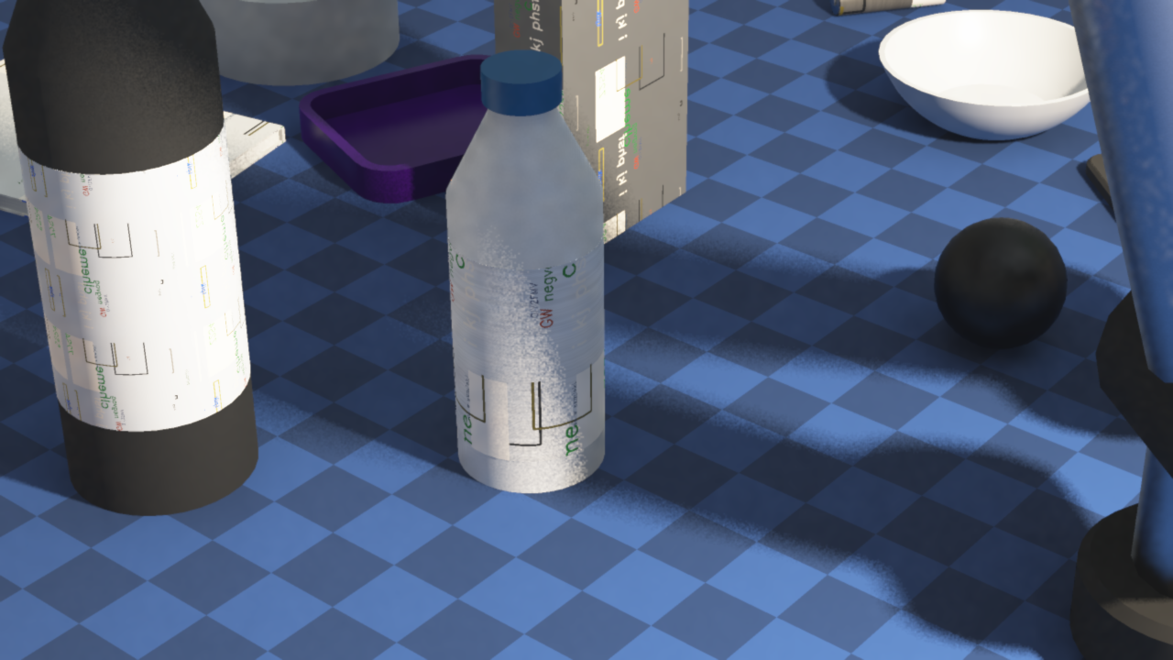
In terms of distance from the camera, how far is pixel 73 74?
0.784 metres

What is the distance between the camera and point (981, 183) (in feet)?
3.649

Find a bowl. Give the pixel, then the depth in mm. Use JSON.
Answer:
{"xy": [987, 71], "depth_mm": 1204}

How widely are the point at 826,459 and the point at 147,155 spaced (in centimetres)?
29.8

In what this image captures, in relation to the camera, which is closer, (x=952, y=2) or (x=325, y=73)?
(x=325, y=73)

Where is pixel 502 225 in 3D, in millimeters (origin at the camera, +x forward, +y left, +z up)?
(830, 31, 38)

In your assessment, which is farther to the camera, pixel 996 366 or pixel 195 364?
pixel 996 366

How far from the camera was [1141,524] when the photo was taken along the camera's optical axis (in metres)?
0.780

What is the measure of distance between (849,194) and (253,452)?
13.76 inches

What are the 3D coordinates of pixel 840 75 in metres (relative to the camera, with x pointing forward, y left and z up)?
(1.221, -0.138, 0.138)

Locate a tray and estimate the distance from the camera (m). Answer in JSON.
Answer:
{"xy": [397, 128], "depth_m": 1.164}

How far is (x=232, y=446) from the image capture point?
88.5 cm

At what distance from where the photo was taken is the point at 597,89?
1017 millimetres

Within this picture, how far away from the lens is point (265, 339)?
99.3cm

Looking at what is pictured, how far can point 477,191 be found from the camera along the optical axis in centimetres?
83.4

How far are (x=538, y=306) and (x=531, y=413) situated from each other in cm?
4.8

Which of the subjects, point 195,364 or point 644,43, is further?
point 644,43

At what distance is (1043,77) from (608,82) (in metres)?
0.288

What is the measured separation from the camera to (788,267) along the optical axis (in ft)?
3.423
